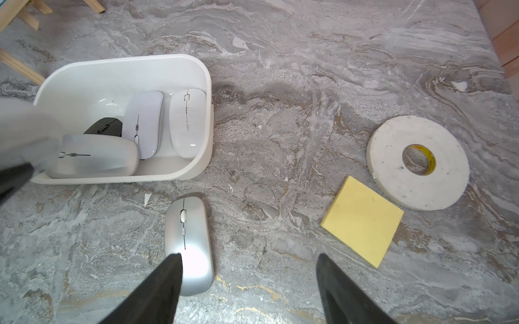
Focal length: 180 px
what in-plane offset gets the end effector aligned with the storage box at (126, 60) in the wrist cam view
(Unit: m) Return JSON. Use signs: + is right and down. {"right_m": -0.178, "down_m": -0.090}
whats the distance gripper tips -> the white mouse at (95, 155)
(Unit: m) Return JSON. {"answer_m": 0.248}
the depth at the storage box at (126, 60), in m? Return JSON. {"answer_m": 0.260}
